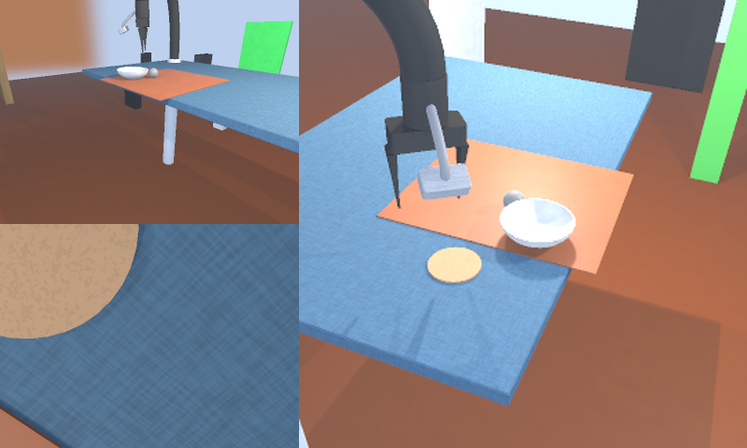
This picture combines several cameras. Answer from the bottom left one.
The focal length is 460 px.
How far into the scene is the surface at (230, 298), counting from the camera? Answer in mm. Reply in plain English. Seen from the camera, the surface at (230, 298) lies at a depth of 203 mm.
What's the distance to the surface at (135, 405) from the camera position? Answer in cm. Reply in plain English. The surface at (135, 405) lies at roughly 22 cm from the camera.
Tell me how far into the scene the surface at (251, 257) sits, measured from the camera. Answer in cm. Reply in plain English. The surface at (251, 257) appears at a camera distance of 20 cm.
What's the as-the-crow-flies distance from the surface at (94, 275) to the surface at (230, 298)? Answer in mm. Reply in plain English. The distance of the surface at (94, 275) from the surface at (230, 298) is about 59 mm.
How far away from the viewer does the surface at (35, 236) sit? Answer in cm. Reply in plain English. The surface at (35, 236) lies at roughly 18 cm from the camera.
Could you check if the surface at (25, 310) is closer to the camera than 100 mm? no
